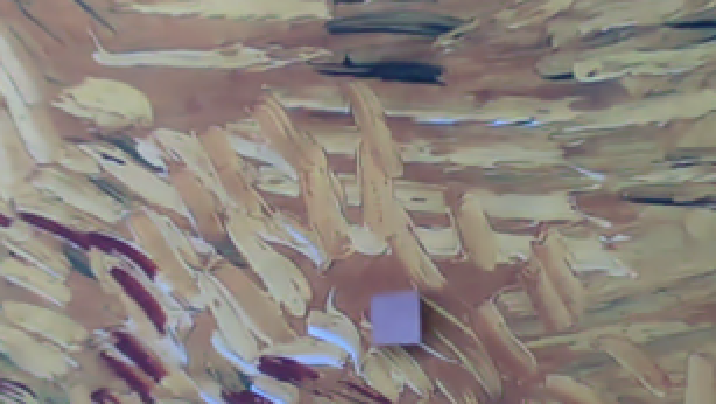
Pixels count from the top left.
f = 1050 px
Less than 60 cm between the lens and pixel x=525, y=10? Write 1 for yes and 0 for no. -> 1
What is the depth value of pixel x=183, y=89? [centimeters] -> 42.5
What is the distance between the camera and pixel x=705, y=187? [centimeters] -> 42.7
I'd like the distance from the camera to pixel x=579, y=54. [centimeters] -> 42.5
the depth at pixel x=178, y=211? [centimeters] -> 42.6
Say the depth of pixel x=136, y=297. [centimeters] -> 42.7
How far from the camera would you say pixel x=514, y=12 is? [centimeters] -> 42.4
